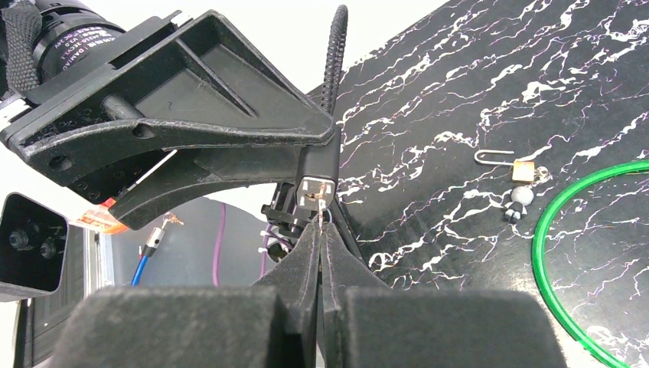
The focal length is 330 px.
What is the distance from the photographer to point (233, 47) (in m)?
0.158

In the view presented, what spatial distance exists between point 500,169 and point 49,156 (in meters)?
0.512

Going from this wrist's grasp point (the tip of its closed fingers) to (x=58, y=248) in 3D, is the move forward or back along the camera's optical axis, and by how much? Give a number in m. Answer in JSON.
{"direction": "forward", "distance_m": 0.022}

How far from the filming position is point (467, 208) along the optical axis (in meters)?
0.484

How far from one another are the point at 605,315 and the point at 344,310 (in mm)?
488

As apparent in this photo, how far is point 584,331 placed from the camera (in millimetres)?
378

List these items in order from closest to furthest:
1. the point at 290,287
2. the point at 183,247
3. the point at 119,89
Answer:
the point at 290,287 → the point at 119,89 → the point at 183,247

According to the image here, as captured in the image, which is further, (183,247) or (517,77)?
(183,247)

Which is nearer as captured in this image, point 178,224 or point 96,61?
point 96,61

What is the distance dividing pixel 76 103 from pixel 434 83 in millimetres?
559

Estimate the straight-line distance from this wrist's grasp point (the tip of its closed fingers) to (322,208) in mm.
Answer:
13

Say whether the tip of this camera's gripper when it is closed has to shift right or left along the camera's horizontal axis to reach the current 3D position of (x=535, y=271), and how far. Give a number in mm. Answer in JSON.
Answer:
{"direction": "right", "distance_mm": 269}

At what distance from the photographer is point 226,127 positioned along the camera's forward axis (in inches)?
5.57

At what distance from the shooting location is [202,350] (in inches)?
1.18

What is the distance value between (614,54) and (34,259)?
693 mm

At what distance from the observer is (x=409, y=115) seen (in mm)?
577

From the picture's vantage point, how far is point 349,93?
64.5 centimetres

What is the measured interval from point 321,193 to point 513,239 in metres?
0.397

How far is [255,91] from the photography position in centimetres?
15.3

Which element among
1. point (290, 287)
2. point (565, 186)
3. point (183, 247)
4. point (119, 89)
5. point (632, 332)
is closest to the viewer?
point (290, 287)

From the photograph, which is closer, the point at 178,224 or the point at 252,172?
the point at 252,172

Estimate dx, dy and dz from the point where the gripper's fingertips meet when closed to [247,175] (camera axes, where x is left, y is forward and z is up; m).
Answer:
(0.040, 0.032, 0.026)

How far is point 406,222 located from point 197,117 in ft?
1.359

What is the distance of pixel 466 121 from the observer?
1.748 ft

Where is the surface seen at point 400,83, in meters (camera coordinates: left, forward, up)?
(-0.139, 0.608, 0.189)

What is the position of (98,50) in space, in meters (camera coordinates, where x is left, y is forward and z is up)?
(0.102, 0.147, 0.061)

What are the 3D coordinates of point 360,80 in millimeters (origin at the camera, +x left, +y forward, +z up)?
(-68, 647, 209)
